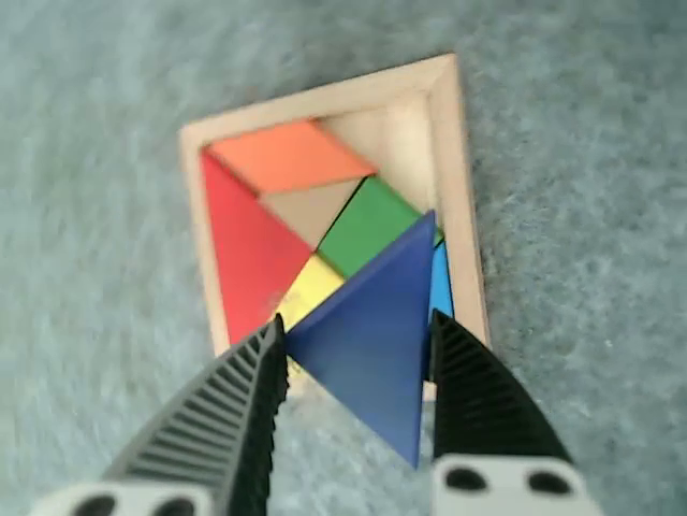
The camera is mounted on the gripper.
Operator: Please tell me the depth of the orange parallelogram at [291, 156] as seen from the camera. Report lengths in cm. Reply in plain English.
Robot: Along the camera's viewing axis, the orange parallelogram at [291, 156] is 18.9 cm out.
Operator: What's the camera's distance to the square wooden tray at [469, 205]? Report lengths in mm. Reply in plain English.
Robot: Looking through the camera, the square wooden tray at [469, 205] is about 168 mm away.
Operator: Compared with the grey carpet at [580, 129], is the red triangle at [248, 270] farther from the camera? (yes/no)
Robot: Yes
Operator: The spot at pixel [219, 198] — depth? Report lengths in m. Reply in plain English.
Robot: Seen from the camera, the spot at pixel [219, 198] lies at a depth of 0.206 m.
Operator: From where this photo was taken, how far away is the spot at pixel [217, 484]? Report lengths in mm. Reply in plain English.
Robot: The camera sees the spot at pixel [217, 484] at a depth of 75 mm.
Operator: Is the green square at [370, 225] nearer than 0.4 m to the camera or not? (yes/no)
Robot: Yes
